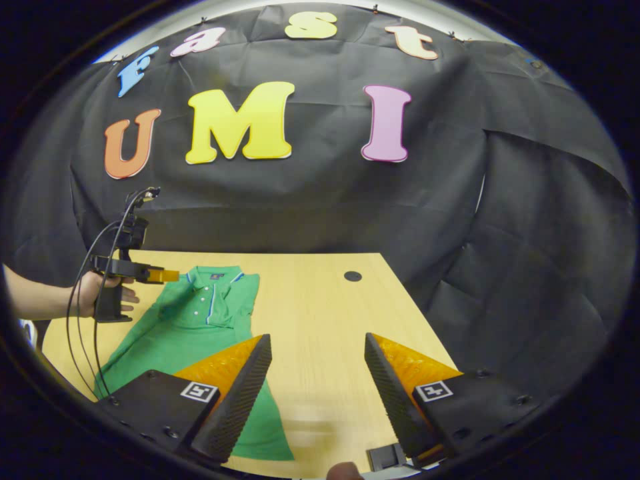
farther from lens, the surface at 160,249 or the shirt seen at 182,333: The surface at 160,249.
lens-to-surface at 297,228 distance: 70cm.
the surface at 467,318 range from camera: 69cm.
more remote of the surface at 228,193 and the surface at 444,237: The surface at 444,237.
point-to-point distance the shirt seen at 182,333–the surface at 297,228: 50cm.
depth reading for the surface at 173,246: 68cm.
